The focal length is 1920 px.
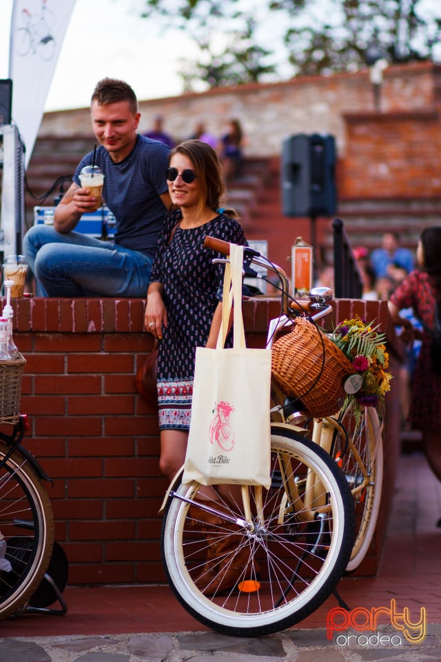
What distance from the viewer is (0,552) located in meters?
7.70

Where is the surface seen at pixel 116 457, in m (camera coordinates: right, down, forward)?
(-0.50, 0.61, 9.27)

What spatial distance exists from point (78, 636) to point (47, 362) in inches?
83.6

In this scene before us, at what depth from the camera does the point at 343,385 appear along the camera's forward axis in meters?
7.50

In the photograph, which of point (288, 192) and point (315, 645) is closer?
point (315, 645)

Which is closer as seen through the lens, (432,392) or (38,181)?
(432,392)

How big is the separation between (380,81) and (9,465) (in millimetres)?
41482

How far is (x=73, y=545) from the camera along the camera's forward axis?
926 centimetres

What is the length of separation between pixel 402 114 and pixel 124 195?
35298 mm

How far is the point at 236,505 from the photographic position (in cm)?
784

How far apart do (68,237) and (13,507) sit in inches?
59.8

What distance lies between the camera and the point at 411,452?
2044 cm

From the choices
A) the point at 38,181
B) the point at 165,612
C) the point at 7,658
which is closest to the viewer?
the point at 7,658

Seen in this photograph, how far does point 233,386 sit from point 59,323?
2262mm

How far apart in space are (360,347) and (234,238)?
0.99m

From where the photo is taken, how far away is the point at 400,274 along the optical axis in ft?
83.7

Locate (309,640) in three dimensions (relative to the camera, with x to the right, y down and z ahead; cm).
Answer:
(33, 115, 715)

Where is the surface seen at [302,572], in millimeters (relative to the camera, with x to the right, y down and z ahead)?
(388, 1136, 9070)

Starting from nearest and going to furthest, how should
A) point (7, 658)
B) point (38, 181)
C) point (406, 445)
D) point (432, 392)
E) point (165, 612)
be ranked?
point (7, 658)
point (165, 612)
point (432, 392)
point (406, 445)
point (38, 181)

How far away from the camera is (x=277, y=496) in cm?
787

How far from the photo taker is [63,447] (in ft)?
30.4

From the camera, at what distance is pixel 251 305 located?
915 centimetres

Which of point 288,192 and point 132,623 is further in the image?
point 288,192
